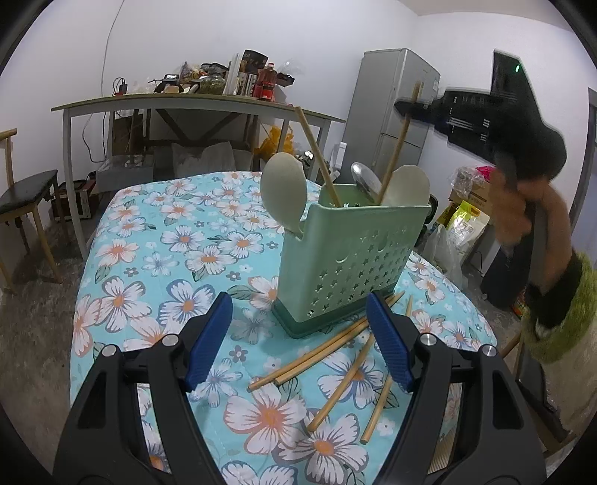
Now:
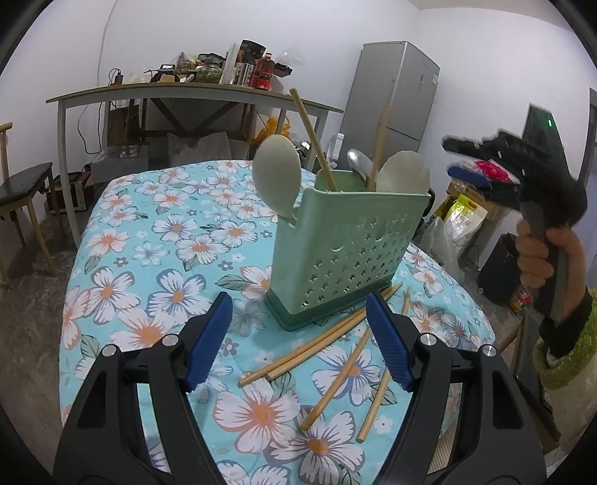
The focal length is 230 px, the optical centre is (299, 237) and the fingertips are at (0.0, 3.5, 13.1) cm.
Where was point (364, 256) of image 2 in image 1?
[367, 267]
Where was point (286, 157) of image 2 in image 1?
[292, 175]
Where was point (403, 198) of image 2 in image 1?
[403, 210]
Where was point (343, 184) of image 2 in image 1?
[347, 197]
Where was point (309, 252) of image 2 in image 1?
[314, 265]
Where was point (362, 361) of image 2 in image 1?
[366, 366]
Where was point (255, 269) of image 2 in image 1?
[262, 279]
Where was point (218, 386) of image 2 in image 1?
[228, 391]
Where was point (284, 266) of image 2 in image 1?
[290, 277]
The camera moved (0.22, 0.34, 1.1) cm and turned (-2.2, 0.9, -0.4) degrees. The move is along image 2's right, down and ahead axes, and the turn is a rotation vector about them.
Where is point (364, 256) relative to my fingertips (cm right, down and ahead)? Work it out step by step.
Same point in image 1: (367, 267)
Lens distortion: small
Without the rotation = (367, 267) rotated by (2.2, -0.9, 0.4) degrees = (363, 258)
Parallax in y = 258 - 256 = 2 px, too small to triangulate
Depth by eye ≈ 22.5 cm
Right of the camera ≈ 6.5 cm
Down from the camera ≈ 2.0 cm
Offset = (right, down, depth) - fingertips = (6.5, 2.0, 22.5) - (0.0, 3.5, 13.1) = (6.5, -1.5, 9.4) cm
Between the fingers? no
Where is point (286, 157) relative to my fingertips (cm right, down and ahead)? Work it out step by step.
Same point in image 1: (292, 175)
Lens distortion: small
Without the rotation = (292, 175) rotated by (2.2, -0.9, 0.4) degrees = (289, 165)
Parallax in y = 165 - 157 = 8 px, too small to triangulate
Depth by eye ≈ 15.5 cm
Right of the camera ≈ -0.9 cm
Down from the camera ≈ -5.6 cm
Offset = (right, down, depth) - fingertips = (-0.9, -5.6, 15.5) - (0.0, 3.5, 13.1) = (-0.9, -9.1, 2.4) cm
Between the fingers? no
